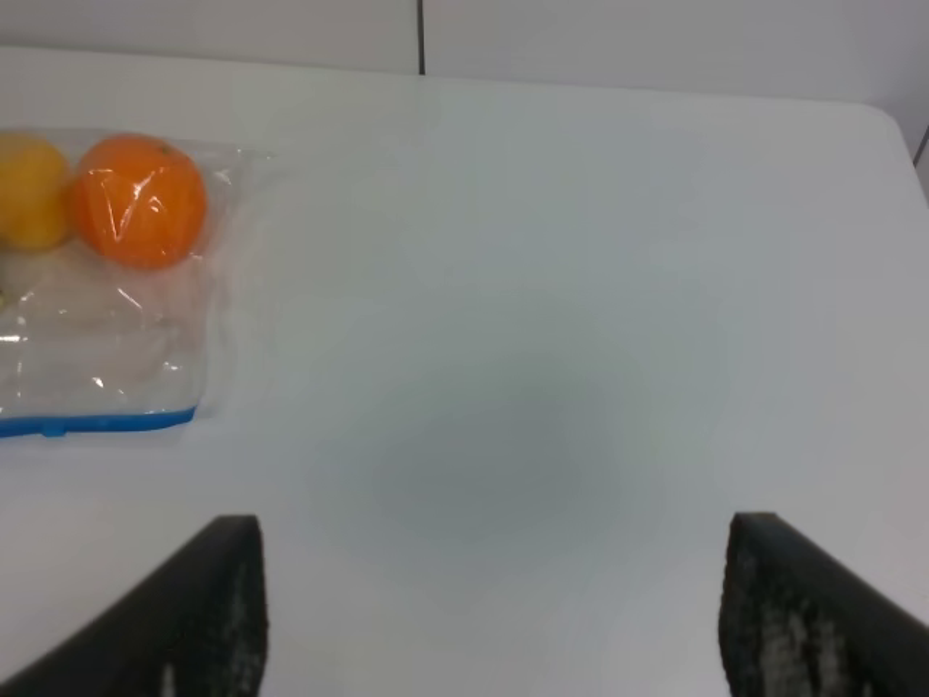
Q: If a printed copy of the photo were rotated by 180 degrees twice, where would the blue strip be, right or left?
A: Left
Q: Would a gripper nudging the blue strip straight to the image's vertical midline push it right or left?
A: Right
